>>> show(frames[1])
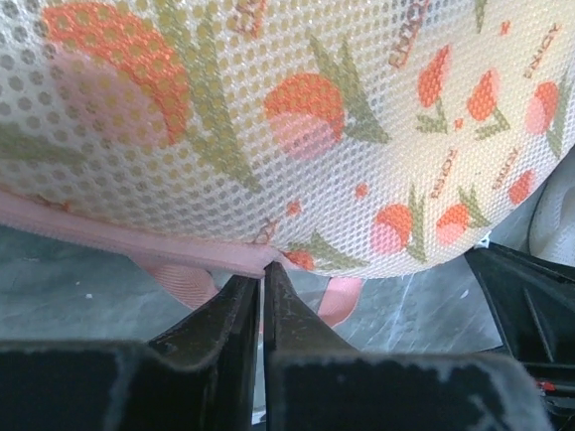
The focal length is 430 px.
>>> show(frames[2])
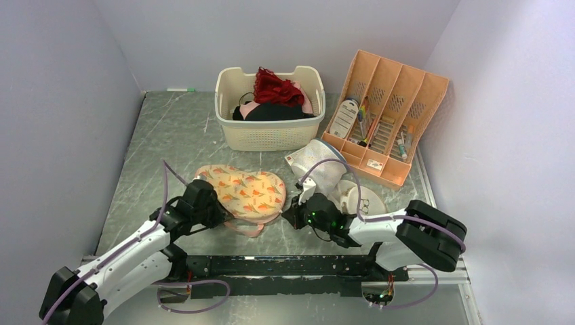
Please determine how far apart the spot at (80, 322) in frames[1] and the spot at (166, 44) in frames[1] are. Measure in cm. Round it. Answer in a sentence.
The spot at (80, 322) in frames[1] and the spot at (166, 44) in frames[1] are 11 centimeters apart.
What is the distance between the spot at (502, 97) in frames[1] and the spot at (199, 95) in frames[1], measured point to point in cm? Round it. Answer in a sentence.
The distance of the spot at (502, 97) in frames[1] from the spot at (199, 95) in frames[1] is about 13 centimeters.
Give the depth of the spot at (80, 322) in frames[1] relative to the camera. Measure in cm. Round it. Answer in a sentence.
The distance from the camera to the spot at (80, 322) in frames[1] comes out to 16 centimeters.
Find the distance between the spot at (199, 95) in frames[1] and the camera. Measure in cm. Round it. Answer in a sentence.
The spot at (199, 95) in frames[1] is at a depth of 10 centimeters.
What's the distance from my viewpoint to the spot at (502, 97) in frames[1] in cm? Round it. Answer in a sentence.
Seen from the camera, the spot at (502, 97) in frames[1] lies at a depth of 17 centimeters.
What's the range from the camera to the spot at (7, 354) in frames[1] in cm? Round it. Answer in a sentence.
The distance from the camera to the spot at (7, 354) in frames[1] is 3 centimeters.
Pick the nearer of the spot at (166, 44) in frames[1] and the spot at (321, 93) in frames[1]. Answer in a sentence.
Comparing the spot at (166, 44) in frames[1] and the spot at (321, 93) in frames[1], the smaller distance from the camera belongs to the spot at (166, 44) in frames[1].
